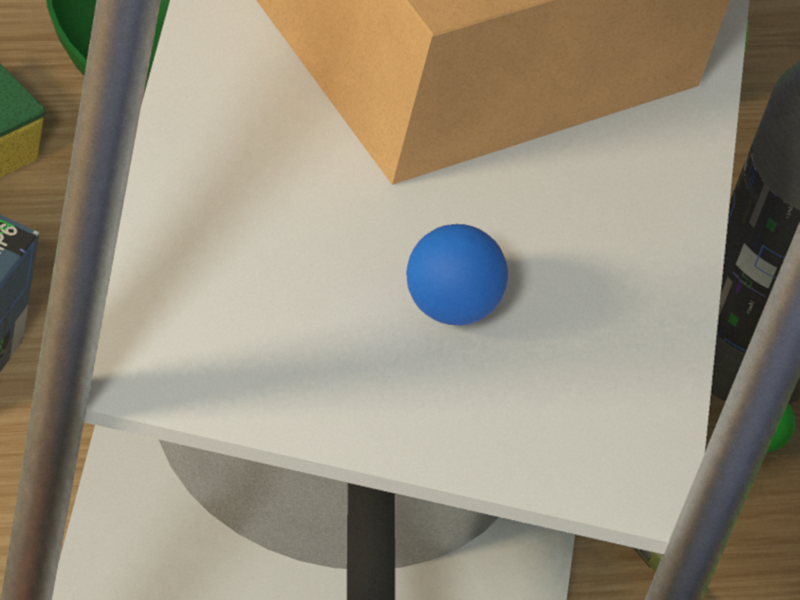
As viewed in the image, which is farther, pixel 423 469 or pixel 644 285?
pixel 644 285

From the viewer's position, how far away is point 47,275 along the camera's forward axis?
1.71 m

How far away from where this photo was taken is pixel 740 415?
1175 mm

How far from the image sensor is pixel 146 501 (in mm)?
1614

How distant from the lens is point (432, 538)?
5.269 feet

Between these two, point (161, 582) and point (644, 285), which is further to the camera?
point (161, 582)

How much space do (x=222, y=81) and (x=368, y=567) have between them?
0.23m

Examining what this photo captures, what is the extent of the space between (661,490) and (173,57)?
0.28 m

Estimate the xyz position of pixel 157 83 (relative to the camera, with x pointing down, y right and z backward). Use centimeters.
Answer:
(-8.9, -9.9, -135.4)

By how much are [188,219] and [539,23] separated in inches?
6.28

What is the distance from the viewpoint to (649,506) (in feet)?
4.12

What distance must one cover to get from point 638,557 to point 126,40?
0.65 m

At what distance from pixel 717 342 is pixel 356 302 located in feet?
1.50

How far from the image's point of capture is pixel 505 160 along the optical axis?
4.468 feet

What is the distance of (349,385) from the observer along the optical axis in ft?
4.16

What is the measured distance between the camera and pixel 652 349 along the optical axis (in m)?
1.31

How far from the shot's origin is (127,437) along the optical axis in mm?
1638

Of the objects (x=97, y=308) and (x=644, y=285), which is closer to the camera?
(x=97, y=308)

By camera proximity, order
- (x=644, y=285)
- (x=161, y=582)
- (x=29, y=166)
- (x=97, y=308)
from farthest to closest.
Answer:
(x=29, y=166) → (x=161, y=582) → (x=644, y=285) → (x=97, y=308)

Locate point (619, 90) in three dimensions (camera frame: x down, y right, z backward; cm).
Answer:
(-8.8, 9.2, -137.9)

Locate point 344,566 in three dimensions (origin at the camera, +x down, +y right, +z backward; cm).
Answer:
(13.0, -2.7, -160.8)

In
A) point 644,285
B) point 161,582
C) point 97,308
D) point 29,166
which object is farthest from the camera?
point 29,166

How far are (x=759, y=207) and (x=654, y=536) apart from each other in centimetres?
42.7
